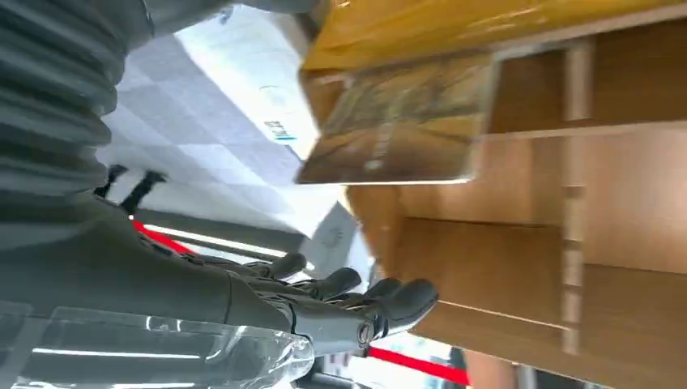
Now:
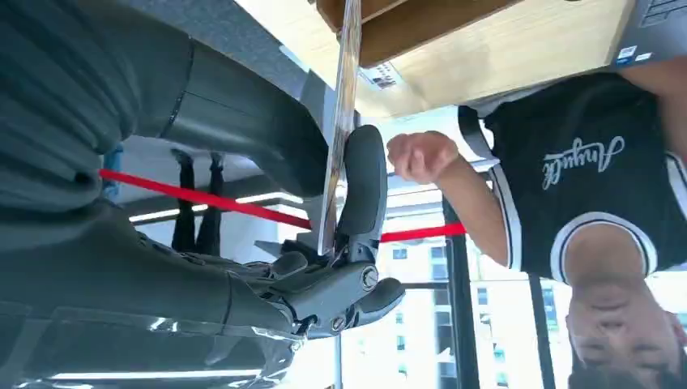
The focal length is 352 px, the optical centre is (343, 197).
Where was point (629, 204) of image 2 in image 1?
out of view
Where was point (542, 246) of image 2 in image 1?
out of view
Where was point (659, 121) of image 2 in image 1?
out of view
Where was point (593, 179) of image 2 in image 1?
out of view
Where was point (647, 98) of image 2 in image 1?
out of view
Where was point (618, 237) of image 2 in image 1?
out of view
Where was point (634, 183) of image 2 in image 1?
out of view
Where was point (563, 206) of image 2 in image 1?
out of view
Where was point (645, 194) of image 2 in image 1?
out of view
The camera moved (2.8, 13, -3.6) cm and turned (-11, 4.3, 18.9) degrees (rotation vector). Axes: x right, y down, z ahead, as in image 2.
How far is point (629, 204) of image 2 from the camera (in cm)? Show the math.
Match in image 1: out of view, so can't triangulate
Depth by eye ≈ 71.4 cm
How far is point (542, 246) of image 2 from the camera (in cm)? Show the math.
Match in image 1: out of view, so can't triangulate
Depth by eye ≈ 79.2 cm
